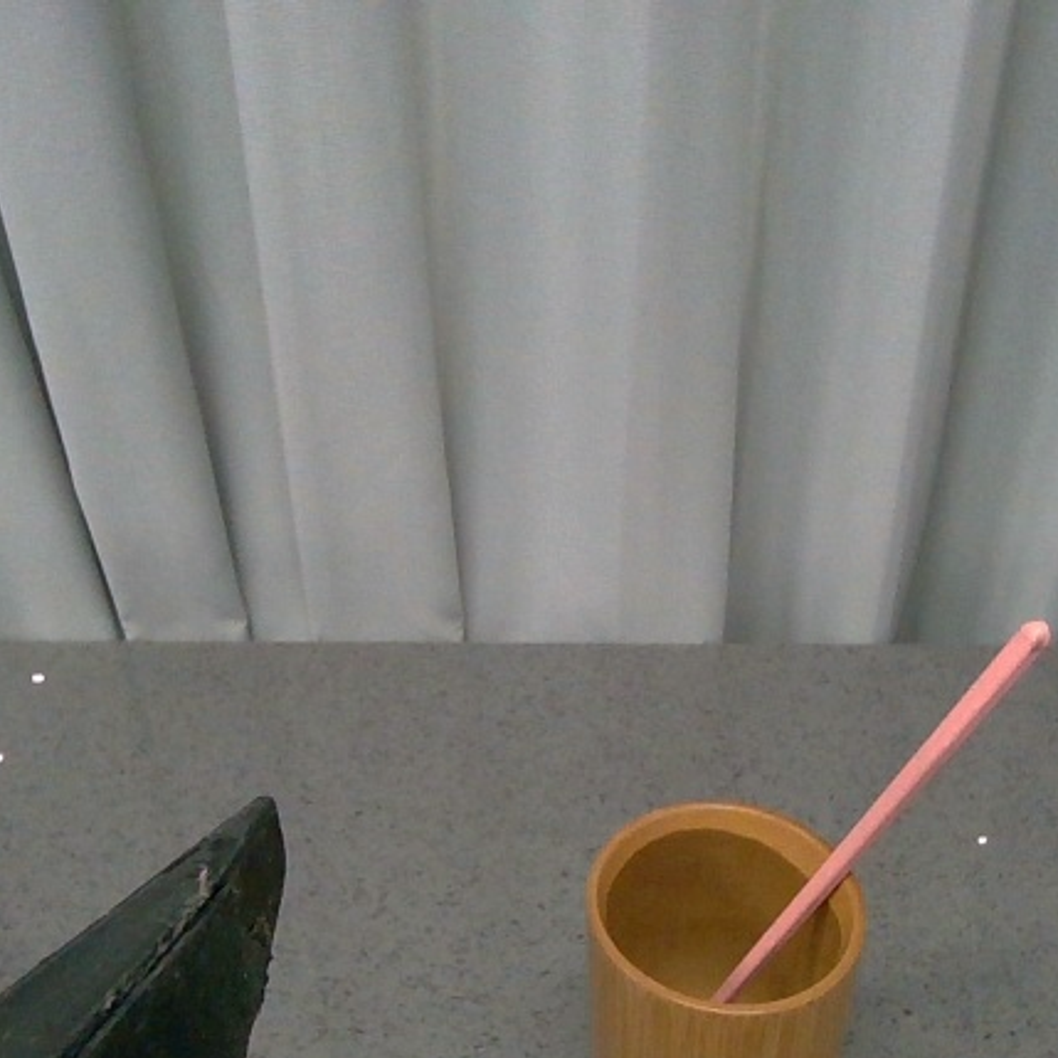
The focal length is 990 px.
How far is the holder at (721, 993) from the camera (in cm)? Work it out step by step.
Real size ~ 7.1 cm
Opposite edges: (593, 993), (852, 993)
Apparent size = 852 - 593 = 259 px
Depth = focal length * real size / apparent size = 990 * 7.1 / 259 = 27.1 cm
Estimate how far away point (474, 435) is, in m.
0.59
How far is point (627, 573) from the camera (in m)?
0.61
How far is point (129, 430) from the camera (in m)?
0.55
